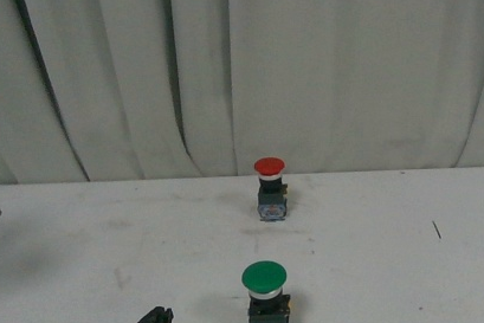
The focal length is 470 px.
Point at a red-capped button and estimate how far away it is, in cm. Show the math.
Location: (268, 167)
Opposite edges: (255, 166), (284, 166)
Size in pixels = 284 - 255 = 29 px
Actual size ~ 3.7 cm
Depth = focal length * actual size / size in pixels = 470 * 3.7 / 29 = 60.0 cm
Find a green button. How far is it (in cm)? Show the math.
Location: (263, 277)
Opposite edges: (244, 283), (284, 270)
Size in pixels = sqrt((284 - 244)**2 + (283 - 270)**2) = 42 px
Actual size ~ 3.6 cm
Depth = focal length * actual size / size in pixels = 470 * 3.6 / 42 = 40.3 cm
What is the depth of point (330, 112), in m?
0.650
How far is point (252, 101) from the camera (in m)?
0.631
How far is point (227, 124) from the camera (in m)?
0.658
